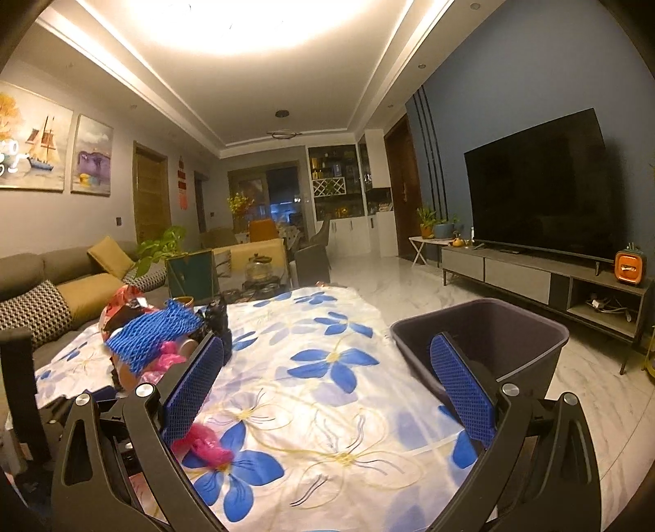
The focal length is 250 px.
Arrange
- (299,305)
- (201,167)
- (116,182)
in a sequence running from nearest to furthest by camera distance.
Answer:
1. (299,305)
2. (116,182)
3. (201,167)

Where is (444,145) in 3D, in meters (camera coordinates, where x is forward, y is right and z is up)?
(2.404, 1.339, 1.391)

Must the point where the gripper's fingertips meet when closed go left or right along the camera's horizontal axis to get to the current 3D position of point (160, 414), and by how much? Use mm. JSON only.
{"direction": "left", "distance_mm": 54}

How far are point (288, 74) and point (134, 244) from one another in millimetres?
2632

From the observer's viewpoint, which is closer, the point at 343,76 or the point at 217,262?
the point at 217,262

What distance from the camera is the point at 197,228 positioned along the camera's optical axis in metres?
4.22

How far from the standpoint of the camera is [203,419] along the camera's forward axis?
8.22 inches

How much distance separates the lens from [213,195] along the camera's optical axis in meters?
4.86

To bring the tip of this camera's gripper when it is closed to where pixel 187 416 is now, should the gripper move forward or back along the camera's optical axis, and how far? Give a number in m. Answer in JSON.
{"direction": "back", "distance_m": 0.061}

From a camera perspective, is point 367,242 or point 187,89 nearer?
point 187,89

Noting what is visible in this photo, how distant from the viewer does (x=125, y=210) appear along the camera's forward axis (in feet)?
6.92

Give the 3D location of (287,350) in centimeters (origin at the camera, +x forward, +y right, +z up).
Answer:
(32.0, -5.1, -10.8)

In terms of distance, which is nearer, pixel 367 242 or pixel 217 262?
pixel 217 262

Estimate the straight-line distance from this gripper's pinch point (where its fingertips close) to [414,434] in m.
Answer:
0.14

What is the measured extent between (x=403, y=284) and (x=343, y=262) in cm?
197.1

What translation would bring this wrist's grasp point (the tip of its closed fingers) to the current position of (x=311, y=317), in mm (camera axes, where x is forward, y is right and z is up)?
(296, -26, -48)

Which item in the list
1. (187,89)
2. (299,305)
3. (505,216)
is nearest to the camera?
(299,305)

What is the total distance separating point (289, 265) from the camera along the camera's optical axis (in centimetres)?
227.9

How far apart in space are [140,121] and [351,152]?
13.035 feet

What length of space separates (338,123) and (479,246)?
3.61 metres

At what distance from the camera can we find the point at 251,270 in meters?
1.14

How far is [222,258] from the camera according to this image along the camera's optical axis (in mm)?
2140

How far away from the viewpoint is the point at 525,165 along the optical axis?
121.9cm

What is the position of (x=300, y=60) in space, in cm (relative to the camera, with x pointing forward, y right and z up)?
(212.2, -29.6, 233.5)

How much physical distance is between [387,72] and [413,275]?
8.571 feet

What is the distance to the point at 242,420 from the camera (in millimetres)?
206

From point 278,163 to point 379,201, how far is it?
7.261ft
